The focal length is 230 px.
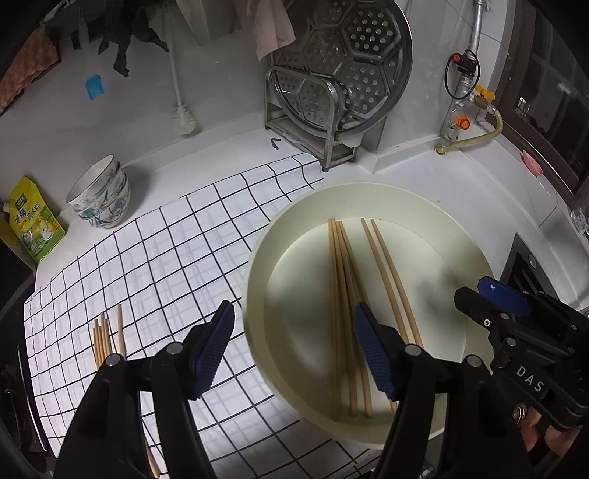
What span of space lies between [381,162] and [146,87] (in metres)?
0.477

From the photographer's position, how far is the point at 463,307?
0.126 meters

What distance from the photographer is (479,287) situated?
149 millimetres

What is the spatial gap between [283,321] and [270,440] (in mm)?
136

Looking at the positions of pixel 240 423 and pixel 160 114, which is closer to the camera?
pixel 240 423

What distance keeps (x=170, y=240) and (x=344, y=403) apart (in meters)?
0.307

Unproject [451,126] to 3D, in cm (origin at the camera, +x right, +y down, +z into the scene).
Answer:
(39.0, -29.7, 39.4)

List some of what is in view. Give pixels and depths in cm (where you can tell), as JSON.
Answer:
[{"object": "white countertop", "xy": [423, 172], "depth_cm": 42.7}, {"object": "steel dish rack", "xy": [313, 122], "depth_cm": 36.4}, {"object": "checked cloth", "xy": [176, 235], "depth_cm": 30.3}, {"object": "green pouch", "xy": [31, 220]}, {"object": "perforated steamer tray", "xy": [353, 48]}, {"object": "white wall", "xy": [220, 85], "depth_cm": 35.5}]

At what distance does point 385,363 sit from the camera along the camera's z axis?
0.068 meters

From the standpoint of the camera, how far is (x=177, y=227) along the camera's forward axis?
0.308 metres

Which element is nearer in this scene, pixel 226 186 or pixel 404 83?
pixel 404 83

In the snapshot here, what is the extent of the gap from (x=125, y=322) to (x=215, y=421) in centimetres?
17.1

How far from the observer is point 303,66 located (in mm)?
308

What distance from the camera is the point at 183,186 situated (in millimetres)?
369

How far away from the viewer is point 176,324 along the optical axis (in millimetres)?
235

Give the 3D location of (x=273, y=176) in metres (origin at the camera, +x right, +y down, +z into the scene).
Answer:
(-0.033, -0.112, 0.346)

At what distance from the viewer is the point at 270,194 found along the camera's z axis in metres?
0.352

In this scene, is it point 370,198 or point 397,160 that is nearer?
point 370,198
